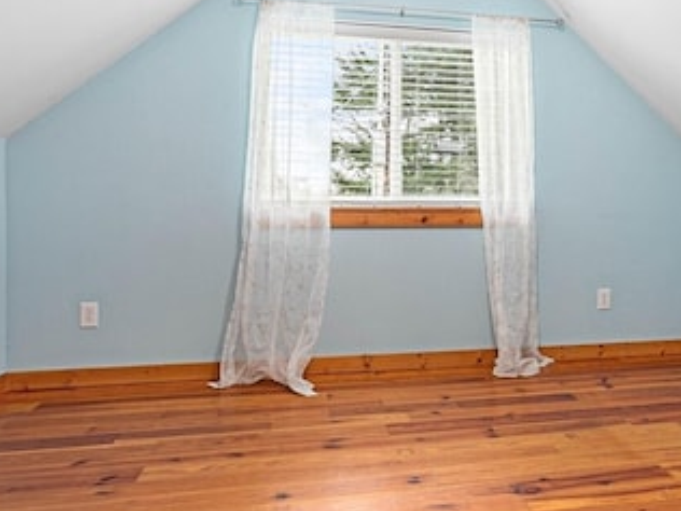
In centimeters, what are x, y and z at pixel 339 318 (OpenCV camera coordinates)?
(1, 29, 339)

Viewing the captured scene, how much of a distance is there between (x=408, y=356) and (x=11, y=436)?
161cm

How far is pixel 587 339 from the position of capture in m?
3.47

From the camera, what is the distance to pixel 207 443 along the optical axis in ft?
8.59

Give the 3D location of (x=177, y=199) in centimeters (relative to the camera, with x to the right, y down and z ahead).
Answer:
(-71, -26, 333)

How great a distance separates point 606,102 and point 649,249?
2.66 ft

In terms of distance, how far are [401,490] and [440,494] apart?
0.12 m

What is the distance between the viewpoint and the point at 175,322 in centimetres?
338

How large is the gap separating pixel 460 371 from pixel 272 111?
153 cm

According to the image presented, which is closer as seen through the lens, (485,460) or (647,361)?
(485,460)

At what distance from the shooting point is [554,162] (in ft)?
11.2

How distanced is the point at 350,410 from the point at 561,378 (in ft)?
3.47

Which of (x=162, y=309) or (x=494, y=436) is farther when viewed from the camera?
(x=162, y=309)

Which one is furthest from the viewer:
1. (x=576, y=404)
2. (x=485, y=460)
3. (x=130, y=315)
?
(x=130, y=315)

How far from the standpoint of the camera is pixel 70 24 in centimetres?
267

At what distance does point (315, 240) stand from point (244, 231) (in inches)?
12.5

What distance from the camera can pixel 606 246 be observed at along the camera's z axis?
11.3 feet

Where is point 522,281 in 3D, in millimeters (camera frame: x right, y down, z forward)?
(898, 129, 3346)

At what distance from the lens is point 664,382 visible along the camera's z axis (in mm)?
3068

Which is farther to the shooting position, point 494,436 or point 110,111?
point 110,111

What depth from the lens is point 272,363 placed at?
10.8 ft

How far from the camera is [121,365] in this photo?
3.37 meters

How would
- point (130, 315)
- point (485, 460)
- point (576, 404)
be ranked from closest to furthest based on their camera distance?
point (485, 460) < point (576, 404) < point (130, 315)
